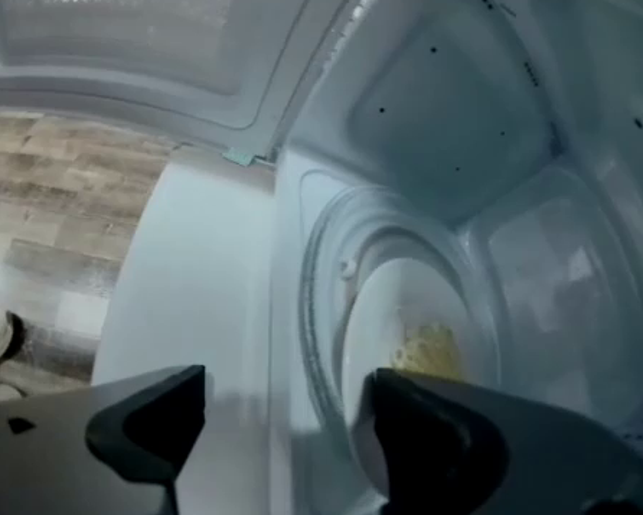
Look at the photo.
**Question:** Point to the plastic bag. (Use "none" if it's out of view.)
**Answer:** none

